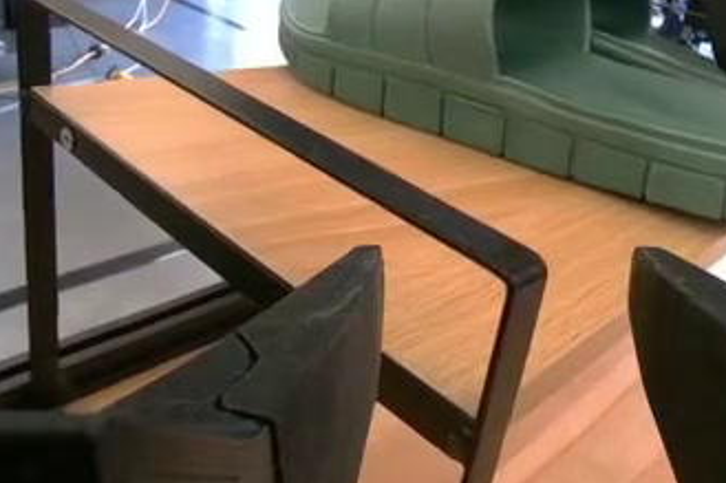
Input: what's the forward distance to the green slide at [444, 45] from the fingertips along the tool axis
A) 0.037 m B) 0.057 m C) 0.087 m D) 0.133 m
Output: D
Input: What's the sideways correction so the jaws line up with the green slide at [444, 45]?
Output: 0.010 m to the left
